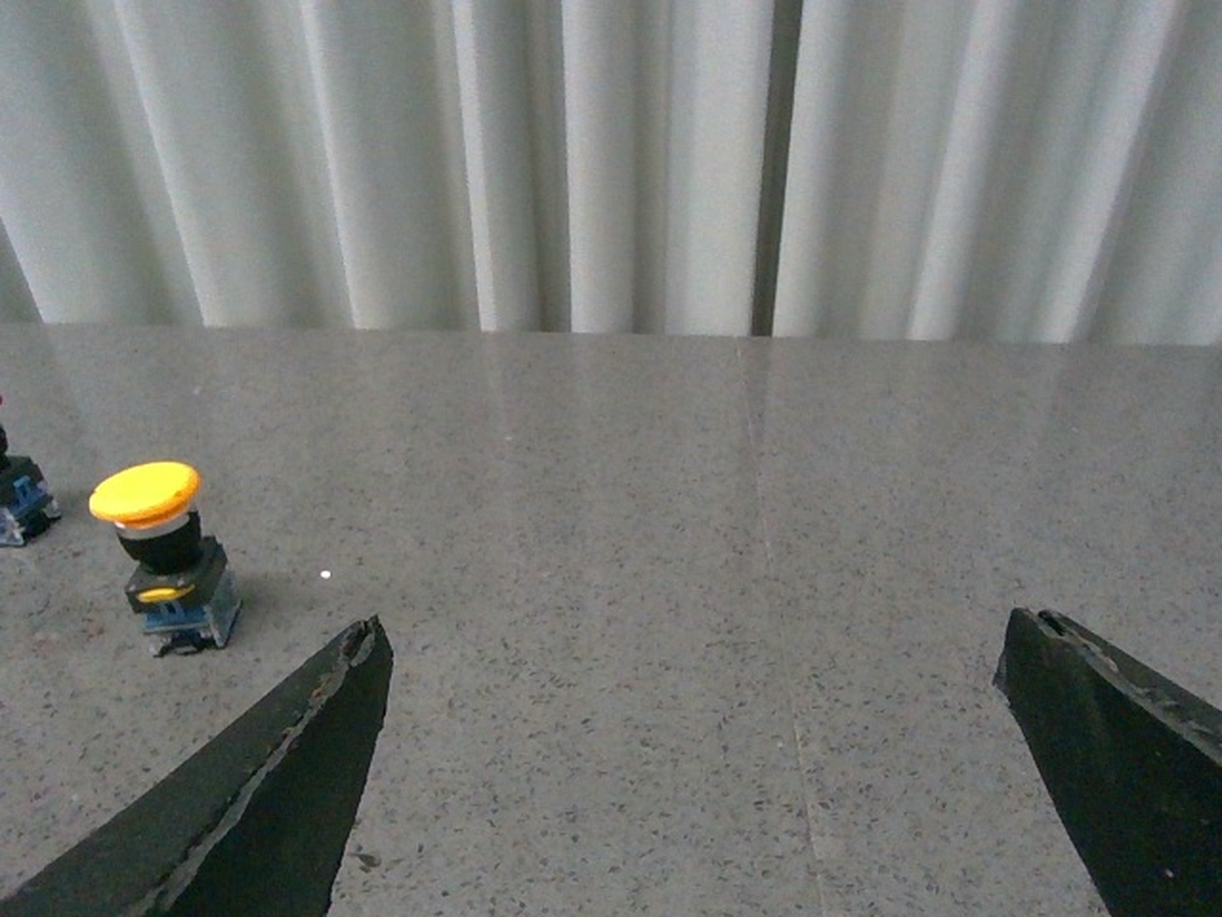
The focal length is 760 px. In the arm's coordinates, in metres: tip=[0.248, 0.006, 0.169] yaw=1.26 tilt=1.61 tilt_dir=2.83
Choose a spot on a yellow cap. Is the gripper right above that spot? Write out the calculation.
Yellow cap: pixel (146, 495)
Going straight down, the gripper lands: below the picture
Gap right in the picture ≈ -0.193 m
Gap up in the picture ≈ 0.178 m
Picture right, in the arm's axes = (cos(yaw), sin(yaw)) = (cos(1.26), sin(1.26)) = (0.306, 0.952)
Picture up, in the arm's axes = (-sin(yaw), cos(yaw)) = (-0.952, 0.306)
Move = gap right * picture right + gap up * picture up = -0.193 * (0.306, 0.952) + 0.178 * (-0.952, 0.306) = (-0.229, -0.129) m
Goal = tip + move = (0.248, 0.006) + (-0.229, -0.129) = (0.019, -0.123) m
Length of the move = sqrt((-0.229)^2 + (-0.129)^2) = 0.263 m
Lined up (within 0.02 m)? 0.263 >= 0.02, so no
